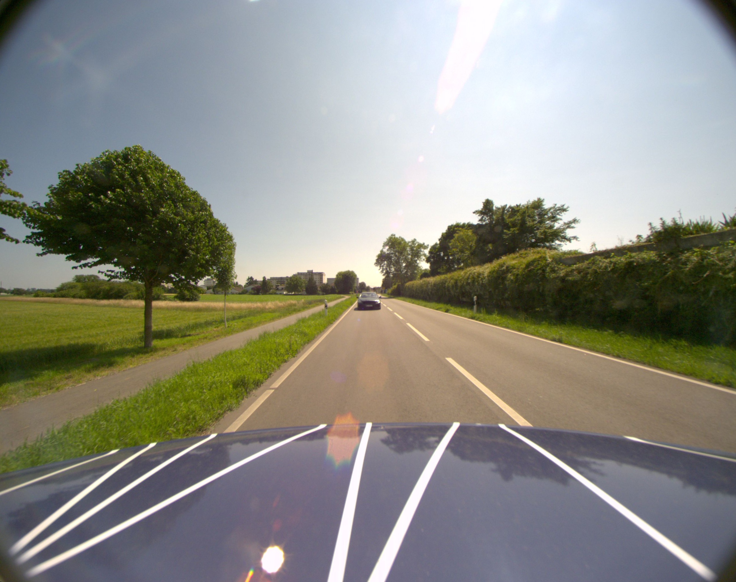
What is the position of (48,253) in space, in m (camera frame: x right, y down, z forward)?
(-11.35, -1.42, 9.14)

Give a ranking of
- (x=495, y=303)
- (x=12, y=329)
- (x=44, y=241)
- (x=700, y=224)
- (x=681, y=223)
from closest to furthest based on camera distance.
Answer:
(x=700, y=224), (x=681, y=223), (x=44, y=241), (x=495, y=303), (x=12, y=329)

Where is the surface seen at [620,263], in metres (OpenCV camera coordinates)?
(7.41, -0.91, 7.62)

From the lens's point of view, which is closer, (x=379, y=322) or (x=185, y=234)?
(x=185, y=234)

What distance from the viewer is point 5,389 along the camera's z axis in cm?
731

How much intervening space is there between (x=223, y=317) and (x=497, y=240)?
26.1 m

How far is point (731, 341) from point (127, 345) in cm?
2084

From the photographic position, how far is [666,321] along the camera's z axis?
6.43m

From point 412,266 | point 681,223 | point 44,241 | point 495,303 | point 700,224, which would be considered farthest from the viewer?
point 412,266

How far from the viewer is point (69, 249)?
9.03 meters

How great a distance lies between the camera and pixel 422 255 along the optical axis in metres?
62.3

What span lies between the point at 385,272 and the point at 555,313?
50284 mm

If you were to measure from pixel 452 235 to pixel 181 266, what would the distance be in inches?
1492

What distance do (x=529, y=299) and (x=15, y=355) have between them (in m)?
21.2

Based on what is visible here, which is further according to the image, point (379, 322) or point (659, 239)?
point (379, 322)

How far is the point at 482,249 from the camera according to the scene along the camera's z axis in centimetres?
2483

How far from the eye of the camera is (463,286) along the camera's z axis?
65.7 ft

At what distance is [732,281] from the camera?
204 inches

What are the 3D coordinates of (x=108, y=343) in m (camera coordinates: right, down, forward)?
(-12.47, 2.35, 12.32)

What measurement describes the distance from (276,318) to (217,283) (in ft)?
19.0

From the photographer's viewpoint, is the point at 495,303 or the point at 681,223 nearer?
the point at 681,223

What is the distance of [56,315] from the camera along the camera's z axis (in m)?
30.1

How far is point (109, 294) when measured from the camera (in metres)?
71.8
